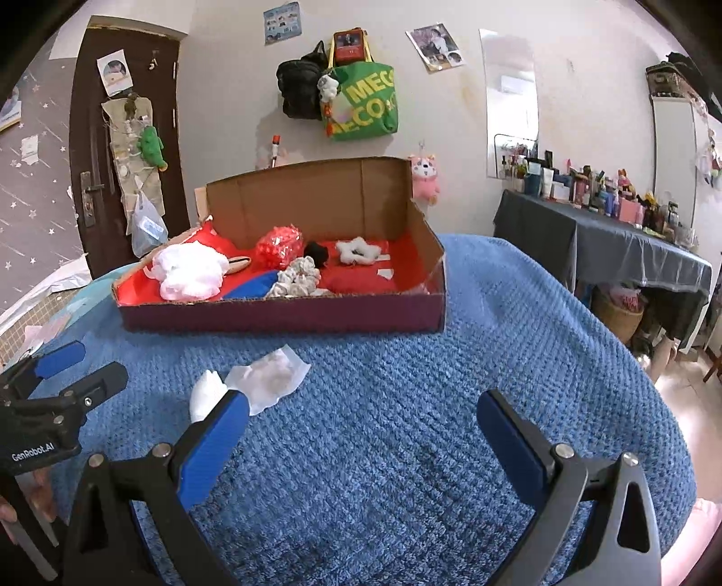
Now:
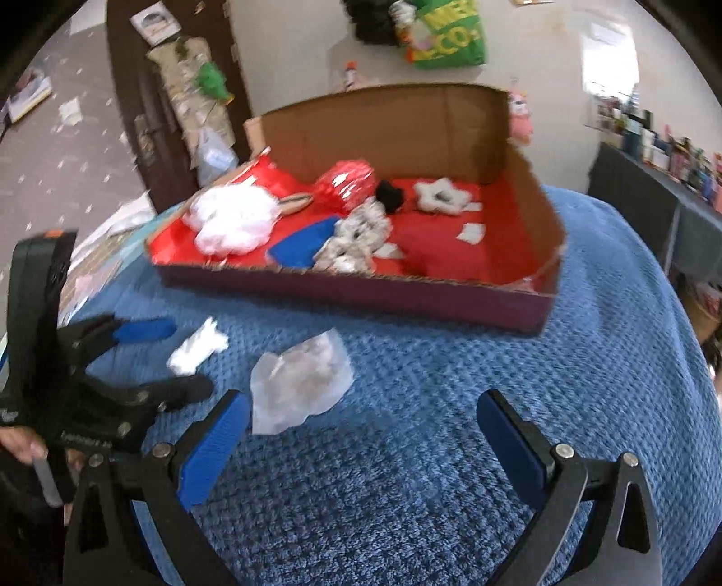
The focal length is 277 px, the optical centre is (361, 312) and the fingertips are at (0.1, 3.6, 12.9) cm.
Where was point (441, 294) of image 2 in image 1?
[365, 306]
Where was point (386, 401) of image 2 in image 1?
[335, 384]
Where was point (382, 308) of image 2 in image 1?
[320, 330]
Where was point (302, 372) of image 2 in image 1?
[268, 374]
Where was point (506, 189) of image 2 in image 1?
[408, 238]
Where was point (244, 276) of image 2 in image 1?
[211, 311]
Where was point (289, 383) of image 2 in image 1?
[259, 382]
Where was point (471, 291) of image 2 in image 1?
[385, 299]
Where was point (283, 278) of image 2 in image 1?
[246, 308]
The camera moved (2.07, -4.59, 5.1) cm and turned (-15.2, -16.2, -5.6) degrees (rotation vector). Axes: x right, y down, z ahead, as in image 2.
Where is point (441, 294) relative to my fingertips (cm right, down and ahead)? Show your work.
Match in image 1: (365, 306)
Lens distortion: small
Corrected for the turn = (365, 306) rotated by (15.2, 16.2, 5.6) degrees = (453, 232)
Disparity in y = 232 - 294 = -62 px
Pixels from centre = 232 - 312 = -80 px
Depth = (focal length * move down - pixels from centre * move ahead) / disparity = (277 * (-4.59) - (-80) * 5.1) / (-62) = (-1271.43 - (-408)) / (-62) = -863.43 / (-62) = 13.9 cm
Right of the camera = (x - centre x) * depth / focal length = (441 - 361) * 13.9 / 277 = 4.0 cm
Down from the camera = (y - centre y) * depth / focal length = (294 - 312) * 13.9 / 277 = -0.9 cm
Offset = (right, down, depth) - fingertips = (4.0, -0.9, 13.9) - (0.1, 3.6, 12.9) = (3.9, -4.5, 1.0) cm
Would closing now pinch that exact spot? no
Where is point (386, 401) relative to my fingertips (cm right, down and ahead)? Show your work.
Match in image 1: (335, 384)
Lens distortion: small
Corrected for the turn = (335, 384) rotated by (15.2, 16.2, 5.6) degrees = (411, 310)
Disparity in y = 310 - 401 = -91 px
Pixels from centre = 310 - 312 = -2 px
Depth = (focal length * move down - pixels from centre * move ahead) / disparity = (277 * (-4.59) - (-2) * 5.1) / (-91) = (-1271.43 - (-10.2)) / (-91) = -1261.23 / (-91) = 13.9 cm
Right of the camera ~ 1.3 cm
Down from the camera ~ 4.6 cm
Offset = (right, down, depth) - fingertips = (1.3, 4.6, 13.9) - (0.1, 3.6, 12.9) = (1.2, 1.0, 1.0) cm
Would closing now pinch that exact spot? maybe
